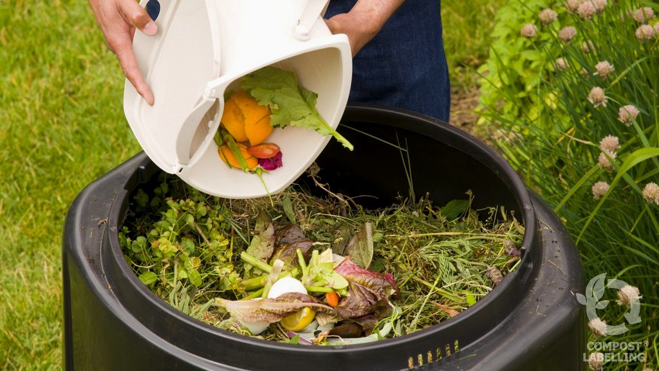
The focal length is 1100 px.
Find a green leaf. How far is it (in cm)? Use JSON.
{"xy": [288, 102], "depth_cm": 132.1}
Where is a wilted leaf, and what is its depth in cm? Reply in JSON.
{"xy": [271, 307], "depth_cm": 124.5}
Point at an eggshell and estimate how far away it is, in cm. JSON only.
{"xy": [286, 287], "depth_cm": 129.0}
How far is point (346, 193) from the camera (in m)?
1.610
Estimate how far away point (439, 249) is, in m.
1.433
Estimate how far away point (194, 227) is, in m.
1.414
